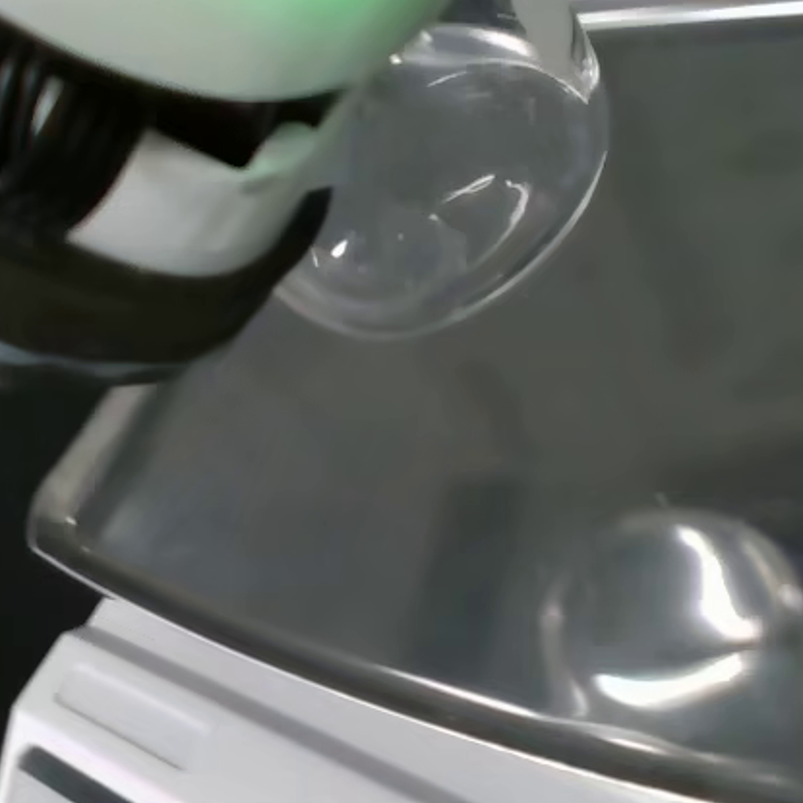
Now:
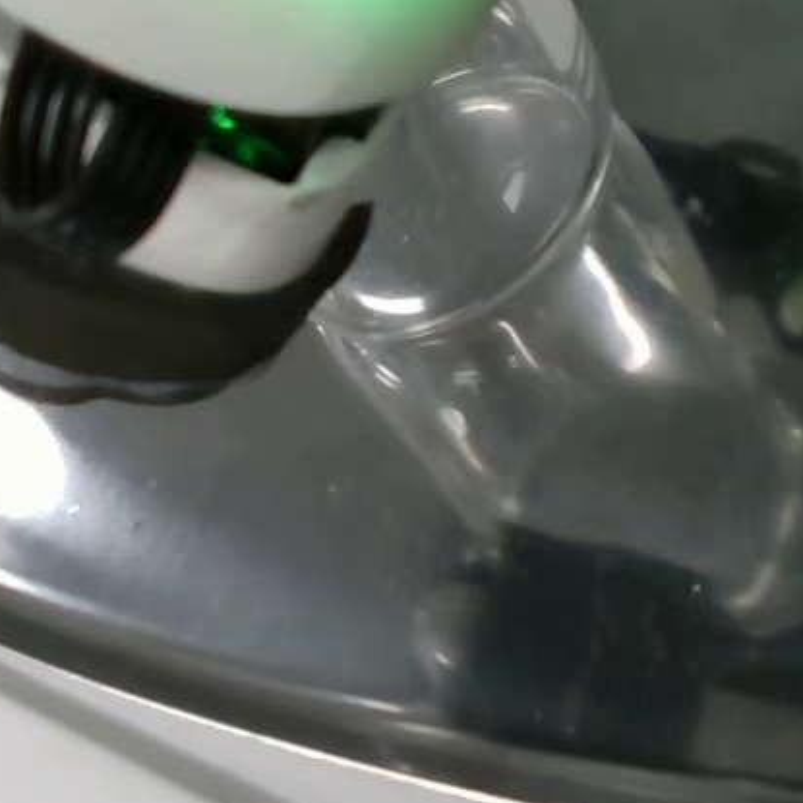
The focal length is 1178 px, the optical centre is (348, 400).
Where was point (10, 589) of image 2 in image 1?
[265, 624]
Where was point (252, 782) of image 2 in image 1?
[465, 795]
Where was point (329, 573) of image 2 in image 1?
[554, 634]
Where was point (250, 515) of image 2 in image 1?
[479, 582]
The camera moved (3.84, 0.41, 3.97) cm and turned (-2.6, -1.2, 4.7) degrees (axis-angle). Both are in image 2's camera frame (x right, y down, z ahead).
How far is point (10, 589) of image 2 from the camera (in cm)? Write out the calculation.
Same point in image 1: (265, 624)
Lens distortion: small
Corrected for the turn = (265, 624) rotated by (2.6, 1.2, -4.7) degrees = (307, 574)
Disparity in x = 307 - 10 = 297 px
Pixels from centre = 307 - 348 = -41 px
Depth = (focal length · move right - pixels from centre · move ahead) / disparity = (1178 · 3.84 - (-41) · 3.97) / 297 = (4523.52 - (-162.77)) / 297 = 4686.29 / 297 = 15.8 cm
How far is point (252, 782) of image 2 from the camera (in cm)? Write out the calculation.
Same point in image 1: (465, 795)
Lens distortion: small
Corrected for the turn = (465, 795) rotated by (2.6, 1.2, -4.7) degrees = (518, 726)
Disparity in x = 518 - 252 = 266 px
Pixels from centre = 518 - 348 = 170 px
Depth = (focal length · move right - pixels from centre · move ahead) / disparity = (1178 · 3.84 - 170 · 3.97) / 266 = (4523.52 - 674.9) / 266 = 3848.62 / 266 = 14.5 cm
